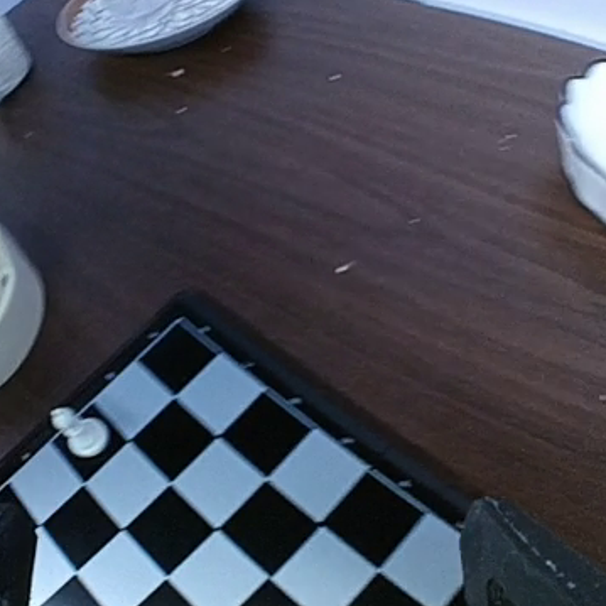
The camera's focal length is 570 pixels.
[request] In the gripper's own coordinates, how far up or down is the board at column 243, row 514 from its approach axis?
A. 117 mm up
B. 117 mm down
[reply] B
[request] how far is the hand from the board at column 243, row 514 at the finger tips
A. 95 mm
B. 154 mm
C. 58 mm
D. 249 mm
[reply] B
